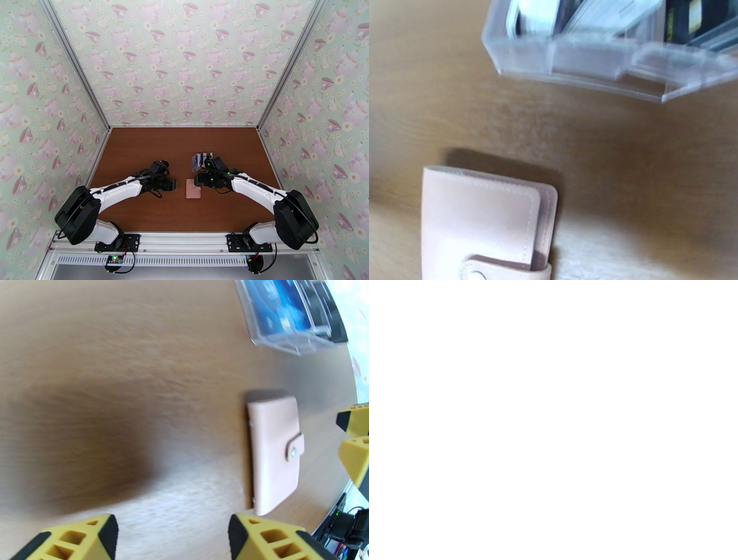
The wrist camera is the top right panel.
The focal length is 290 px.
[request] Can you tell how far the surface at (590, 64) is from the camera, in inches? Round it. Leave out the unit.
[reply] 5
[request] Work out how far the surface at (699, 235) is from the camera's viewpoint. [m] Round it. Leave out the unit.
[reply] 0.12
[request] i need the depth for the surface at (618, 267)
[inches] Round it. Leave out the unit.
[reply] 5
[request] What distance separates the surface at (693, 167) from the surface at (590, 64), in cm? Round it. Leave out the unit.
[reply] 7
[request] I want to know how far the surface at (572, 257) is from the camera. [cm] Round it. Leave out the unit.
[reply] 14
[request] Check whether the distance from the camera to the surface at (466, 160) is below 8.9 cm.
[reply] No.
